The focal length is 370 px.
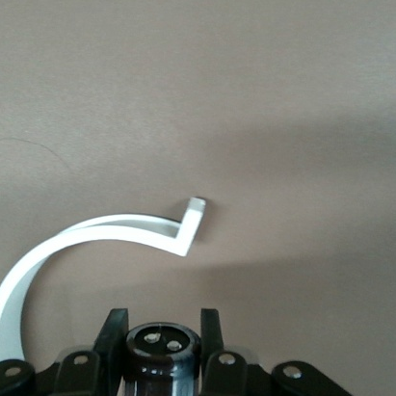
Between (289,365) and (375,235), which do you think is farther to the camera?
(375,235)

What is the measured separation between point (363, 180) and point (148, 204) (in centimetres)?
11.8

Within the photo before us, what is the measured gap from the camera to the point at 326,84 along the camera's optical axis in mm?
197

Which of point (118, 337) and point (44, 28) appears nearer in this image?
point (118, 337)

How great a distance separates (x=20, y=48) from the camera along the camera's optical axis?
0.204 meters

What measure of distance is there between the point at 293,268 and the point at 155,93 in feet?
0.407

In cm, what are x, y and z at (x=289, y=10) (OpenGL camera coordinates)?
(4.7, 9.6, -19.3)

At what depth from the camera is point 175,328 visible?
0.145 m

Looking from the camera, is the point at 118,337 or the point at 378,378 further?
the point at 378,378

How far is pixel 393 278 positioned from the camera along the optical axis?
0.688ft

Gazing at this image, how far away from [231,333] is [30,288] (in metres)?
0.126

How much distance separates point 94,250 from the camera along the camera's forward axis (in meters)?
0.219

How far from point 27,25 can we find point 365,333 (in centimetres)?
25.7

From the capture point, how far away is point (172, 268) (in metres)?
0.217

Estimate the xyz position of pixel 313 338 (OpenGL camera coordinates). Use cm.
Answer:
(6.7, -8.2, -21.8)

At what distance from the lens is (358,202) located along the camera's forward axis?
20.5cm

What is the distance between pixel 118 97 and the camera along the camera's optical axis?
20.5 cm
